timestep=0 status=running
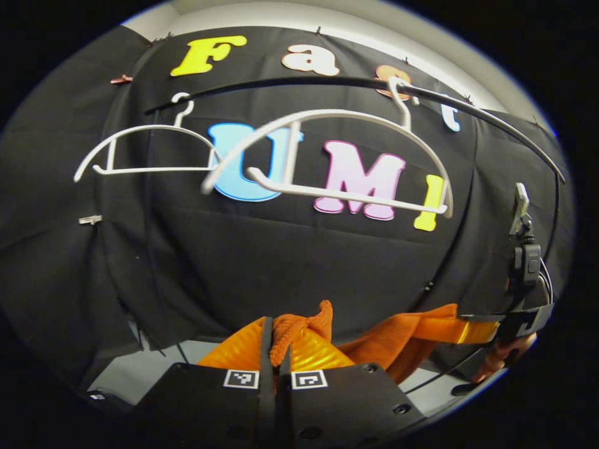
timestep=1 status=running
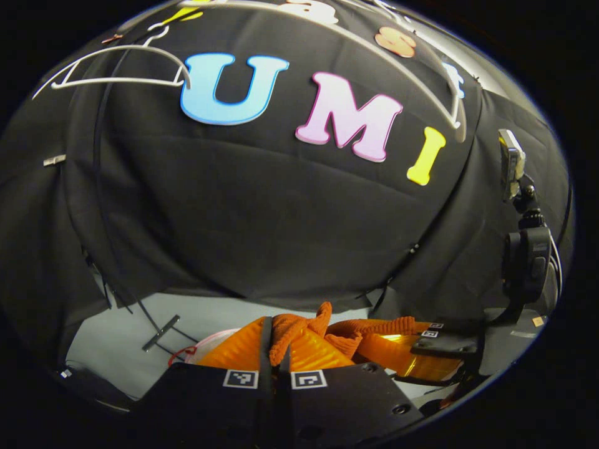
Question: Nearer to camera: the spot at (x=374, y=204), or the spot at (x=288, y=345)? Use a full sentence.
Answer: Of the two, the spot at (x=374, y=204) and the spot at (x=288, y=345), the one nearest the camera is the spot at (x=288, y=345).

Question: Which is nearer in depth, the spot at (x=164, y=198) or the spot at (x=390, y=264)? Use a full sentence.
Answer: Looking at the spot at (x=164, y=198) and the spot at (x=390, y=264), the camera sits closer to the spot at (x=164, y=198).

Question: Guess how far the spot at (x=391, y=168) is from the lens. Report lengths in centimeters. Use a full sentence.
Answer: The estimated depth of the spot at (x=391, y=168) from the camera is 70.0 cm.

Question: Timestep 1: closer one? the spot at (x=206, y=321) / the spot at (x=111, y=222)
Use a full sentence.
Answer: Depth-wise, of the spot at (x=206, y=321) and the spot at (x=111, y=222), the nearer is the spot at (x=111, y=222).

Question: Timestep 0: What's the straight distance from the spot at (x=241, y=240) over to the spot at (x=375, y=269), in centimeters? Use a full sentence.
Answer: The spot at (x=375, y=269) lies at a distance from the spot at (x=241, y=240) of about 62.0 cm.

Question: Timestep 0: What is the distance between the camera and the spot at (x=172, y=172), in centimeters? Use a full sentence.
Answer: Measured from the camera, the spot at (x=172, y=172) is 58.8 cm away.

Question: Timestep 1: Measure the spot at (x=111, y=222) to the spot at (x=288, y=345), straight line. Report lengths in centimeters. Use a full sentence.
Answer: The real-world distance between the spot at (x=111, y=222) and the spot at (x=288, y=345) is approximately 90.7 cm.

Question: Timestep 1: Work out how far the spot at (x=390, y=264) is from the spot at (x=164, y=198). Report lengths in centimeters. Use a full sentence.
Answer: Measured in 3D, the distance from the spot at (x=390, y=264) to the spot at (x=164, y=198) is 120.4 cm.

